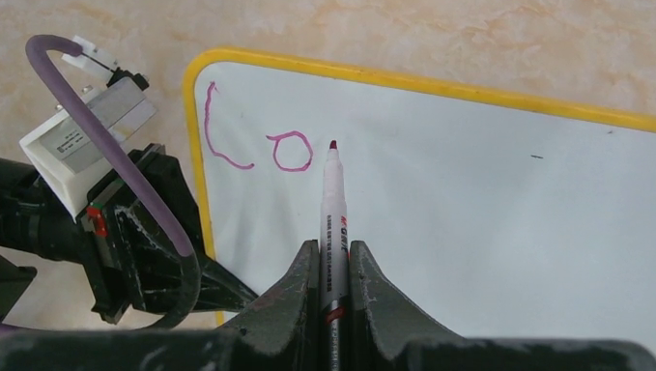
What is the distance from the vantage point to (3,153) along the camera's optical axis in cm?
42.6

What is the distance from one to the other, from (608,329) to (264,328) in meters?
0.271

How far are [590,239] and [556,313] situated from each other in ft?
0.207

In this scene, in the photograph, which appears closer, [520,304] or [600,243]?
[600,243]

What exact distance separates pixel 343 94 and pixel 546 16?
1.098 ft

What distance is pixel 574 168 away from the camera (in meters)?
0.196

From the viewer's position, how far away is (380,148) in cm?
21.2

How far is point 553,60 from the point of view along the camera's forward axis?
41.0 centimetres

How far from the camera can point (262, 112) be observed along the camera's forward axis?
0.216 meters

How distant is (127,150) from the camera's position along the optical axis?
418 mm

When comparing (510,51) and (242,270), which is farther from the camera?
(510,51)

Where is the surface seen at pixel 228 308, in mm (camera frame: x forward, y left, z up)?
(298, 70, -87)

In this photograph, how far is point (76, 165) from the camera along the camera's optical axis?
8.62 inches

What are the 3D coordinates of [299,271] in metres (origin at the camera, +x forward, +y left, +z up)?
(0.104, 0.007, -0.021)

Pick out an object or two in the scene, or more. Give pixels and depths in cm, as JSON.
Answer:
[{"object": "white marker", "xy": [333, 216], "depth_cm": 14.2}]

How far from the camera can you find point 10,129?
16.93 inches

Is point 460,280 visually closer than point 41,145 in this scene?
No

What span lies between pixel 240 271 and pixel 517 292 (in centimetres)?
18.1
